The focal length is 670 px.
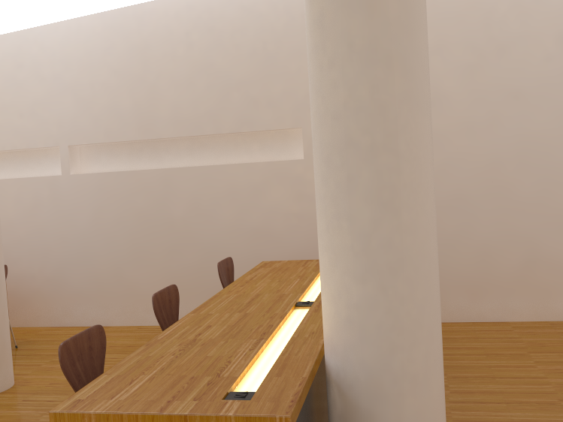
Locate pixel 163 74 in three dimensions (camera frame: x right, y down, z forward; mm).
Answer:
(-1012, -1170, 5680)

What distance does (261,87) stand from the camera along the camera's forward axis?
554 centimetres

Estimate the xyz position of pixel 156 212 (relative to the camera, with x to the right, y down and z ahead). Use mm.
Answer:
(-1089, 16, 5781)

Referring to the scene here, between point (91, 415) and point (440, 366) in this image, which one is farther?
point (440, 366)

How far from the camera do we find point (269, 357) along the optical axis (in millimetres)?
2583

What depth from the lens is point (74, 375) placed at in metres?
2.61

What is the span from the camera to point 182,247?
5.76 meters

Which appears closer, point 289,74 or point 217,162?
point 289,74

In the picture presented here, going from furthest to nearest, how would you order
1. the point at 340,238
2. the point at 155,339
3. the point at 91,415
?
the point at 155,339
the point at 340,238
the point at 91,415

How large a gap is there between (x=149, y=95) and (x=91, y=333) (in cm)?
331

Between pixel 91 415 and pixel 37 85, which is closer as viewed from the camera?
pixel 91 415

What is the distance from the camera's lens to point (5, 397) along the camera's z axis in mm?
4094

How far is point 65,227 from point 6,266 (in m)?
0.79

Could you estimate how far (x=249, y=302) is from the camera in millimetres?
3552

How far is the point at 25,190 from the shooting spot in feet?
19.7

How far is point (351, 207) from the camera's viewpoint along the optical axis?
2.26 m

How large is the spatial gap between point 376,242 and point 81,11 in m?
4.63

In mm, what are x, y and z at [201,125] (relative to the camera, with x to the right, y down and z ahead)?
(-685, -727, 5654)

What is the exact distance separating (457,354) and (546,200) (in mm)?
1515

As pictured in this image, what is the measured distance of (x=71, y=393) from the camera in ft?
13.5

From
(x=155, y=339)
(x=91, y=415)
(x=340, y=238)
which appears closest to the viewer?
(x=91, y=415)

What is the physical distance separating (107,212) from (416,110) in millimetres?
4136

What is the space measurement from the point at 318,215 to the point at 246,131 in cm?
328
